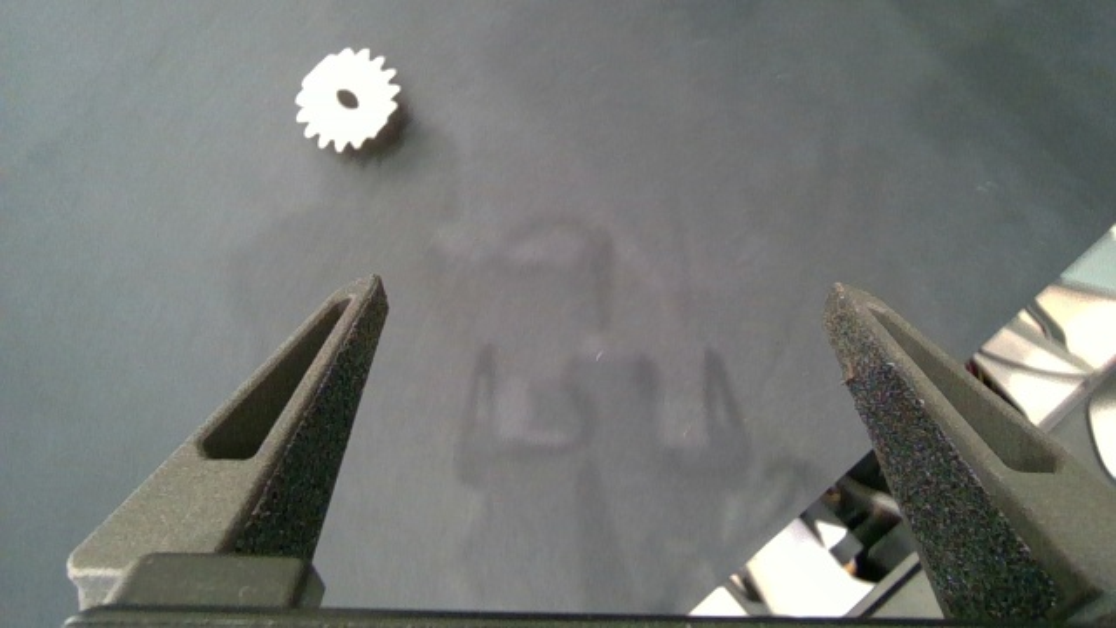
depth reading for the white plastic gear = 253mm.
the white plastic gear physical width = 40mm.
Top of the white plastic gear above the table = 26mm.
